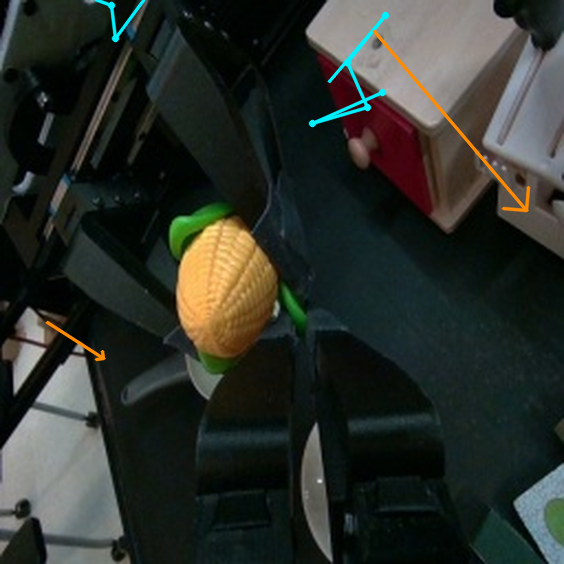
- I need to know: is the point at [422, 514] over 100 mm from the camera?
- No
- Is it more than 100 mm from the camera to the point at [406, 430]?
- No
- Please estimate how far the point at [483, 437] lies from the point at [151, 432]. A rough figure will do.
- 332 mm
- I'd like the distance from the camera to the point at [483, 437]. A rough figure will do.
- 242 mm
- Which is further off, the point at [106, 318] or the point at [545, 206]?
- The point at [106, 318]
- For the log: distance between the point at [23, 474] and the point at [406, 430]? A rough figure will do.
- 2225 mm
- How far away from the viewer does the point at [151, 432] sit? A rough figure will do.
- 392 mm
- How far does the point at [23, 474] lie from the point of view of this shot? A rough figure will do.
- 1711 mm
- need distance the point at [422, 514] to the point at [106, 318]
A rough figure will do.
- 520 mm
